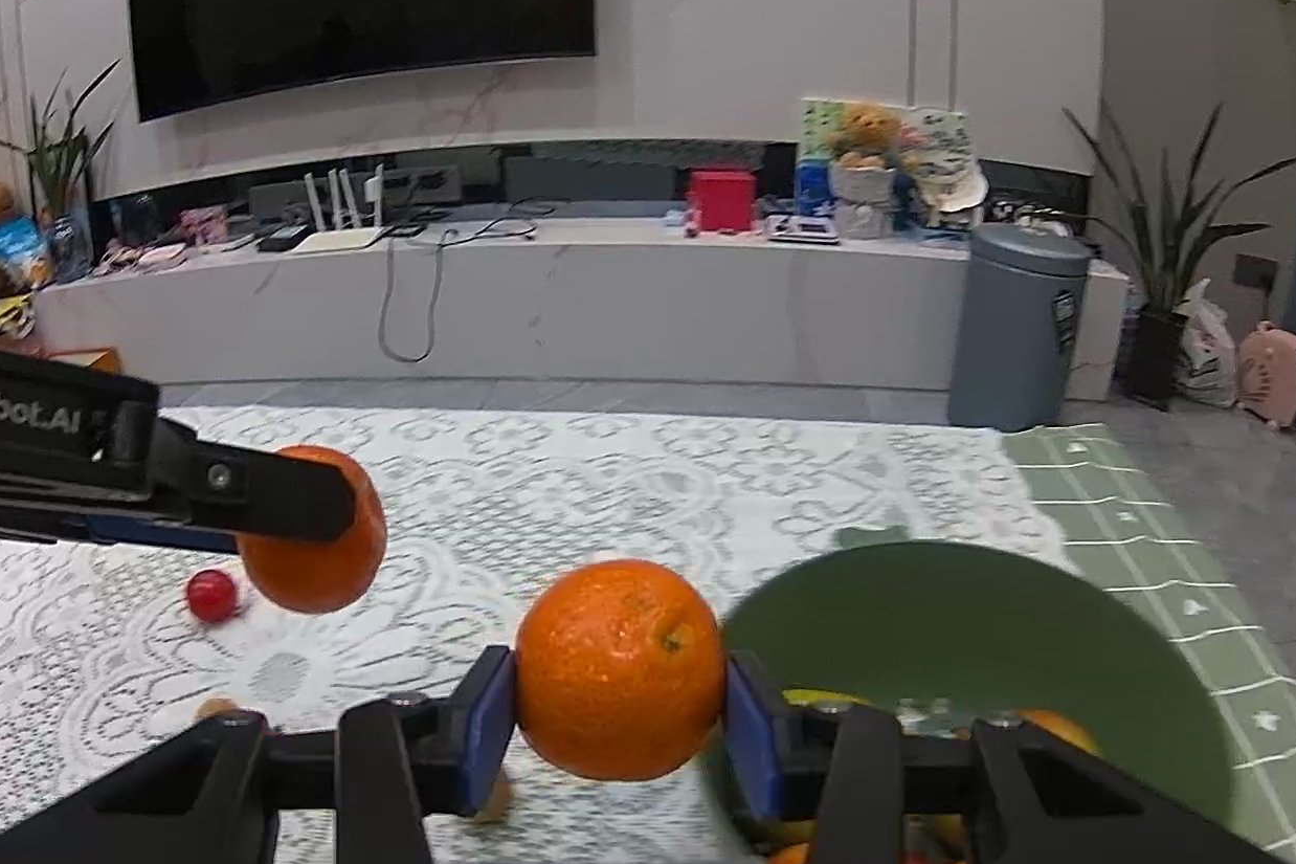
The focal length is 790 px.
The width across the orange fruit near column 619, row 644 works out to 3.7 cm.
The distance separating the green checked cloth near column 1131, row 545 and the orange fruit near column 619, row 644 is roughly 45.7 cm.
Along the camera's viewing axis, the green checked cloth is 43.9 cm out.
